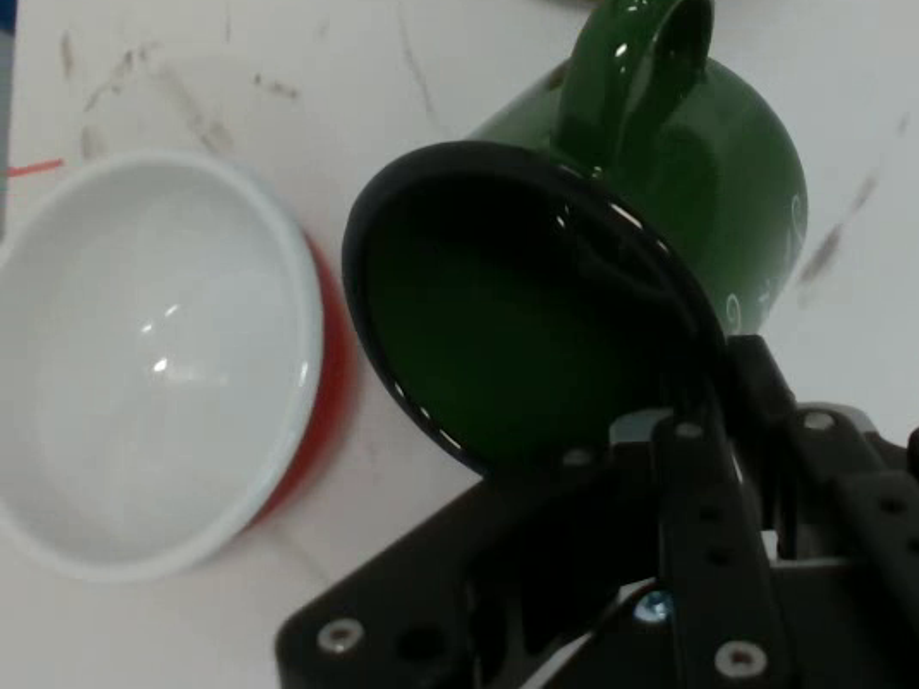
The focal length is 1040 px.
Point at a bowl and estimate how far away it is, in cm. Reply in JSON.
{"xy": [145, 413], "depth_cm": 39.9}
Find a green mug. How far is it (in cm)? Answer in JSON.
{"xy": [686, 189], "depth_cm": 19.7}
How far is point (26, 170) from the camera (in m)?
0.47
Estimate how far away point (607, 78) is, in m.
0.18
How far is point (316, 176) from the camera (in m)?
0.41
